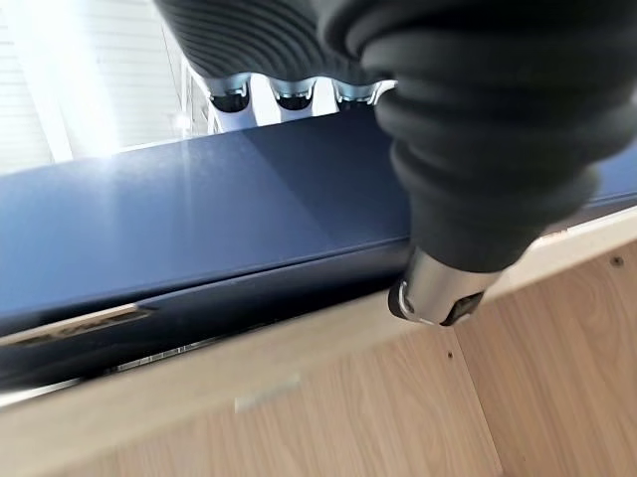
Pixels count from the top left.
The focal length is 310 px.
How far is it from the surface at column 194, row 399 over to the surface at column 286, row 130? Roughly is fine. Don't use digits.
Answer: nine centimetres
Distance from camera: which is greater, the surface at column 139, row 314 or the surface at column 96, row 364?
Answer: the surface at column 96, row 364
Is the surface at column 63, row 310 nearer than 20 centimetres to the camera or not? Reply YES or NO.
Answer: YES
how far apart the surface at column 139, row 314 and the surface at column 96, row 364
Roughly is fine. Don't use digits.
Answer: four centimetres
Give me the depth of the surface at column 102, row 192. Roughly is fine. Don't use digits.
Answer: nine centimetres
